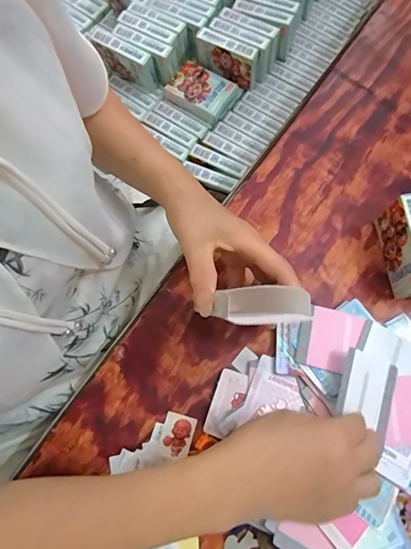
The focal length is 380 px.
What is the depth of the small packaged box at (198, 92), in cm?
58.3
